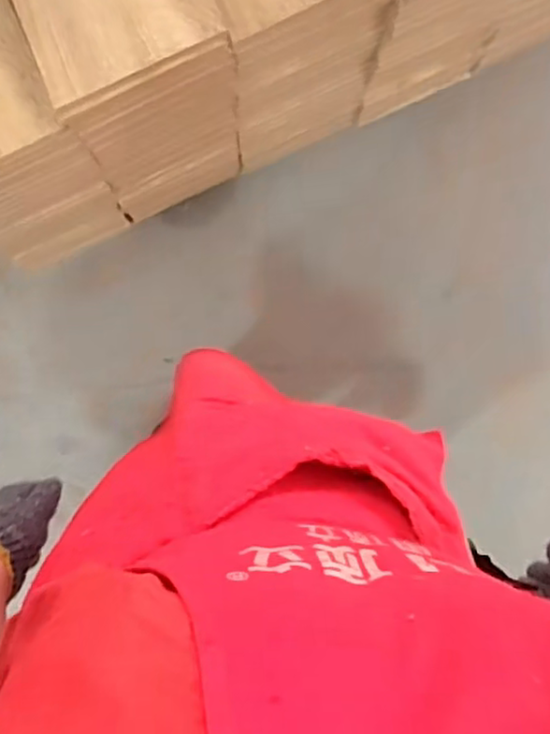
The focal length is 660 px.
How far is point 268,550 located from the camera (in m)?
0.299

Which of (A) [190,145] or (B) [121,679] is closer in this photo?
(B) [121,679]

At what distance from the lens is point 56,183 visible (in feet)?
2.669

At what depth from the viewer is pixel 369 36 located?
84.4 cm

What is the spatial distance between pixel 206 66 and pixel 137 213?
37.7cm

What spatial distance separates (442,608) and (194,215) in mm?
1014

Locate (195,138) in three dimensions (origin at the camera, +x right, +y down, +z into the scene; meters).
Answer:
(-0.113, -0.305, 0.885)

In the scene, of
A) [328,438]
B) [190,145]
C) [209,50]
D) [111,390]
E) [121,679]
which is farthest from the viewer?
[111,390]

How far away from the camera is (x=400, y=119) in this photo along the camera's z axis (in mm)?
1401

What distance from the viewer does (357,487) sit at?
1.355 ft

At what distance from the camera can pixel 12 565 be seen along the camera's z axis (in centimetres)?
50.5

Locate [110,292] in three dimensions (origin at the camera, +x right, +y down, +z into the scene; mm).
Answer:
(-305, -134, 1170)

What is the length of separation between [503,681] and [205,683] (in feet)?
0.280

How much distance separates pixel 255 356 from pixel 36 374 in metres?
0.406

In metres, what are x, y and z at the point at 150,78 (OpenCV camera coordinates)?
(-0.135, -0.300, 0.681)

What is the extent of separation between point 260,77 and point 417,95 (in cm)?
39.3

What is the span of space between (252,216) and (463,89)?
56.1cm

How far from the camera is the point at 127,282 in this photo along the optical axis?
1171 millimetres

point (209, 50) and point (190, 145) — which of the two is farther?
point (190, 145)

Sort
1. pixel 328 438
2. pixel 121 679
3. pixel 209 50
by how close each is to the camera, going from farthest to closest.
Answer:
1. pixel 209 50
2. pixel 328 438
3. pixel 121 679

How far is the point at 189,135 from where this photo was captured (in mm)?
867

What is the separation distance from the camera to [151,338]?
1.198 metres
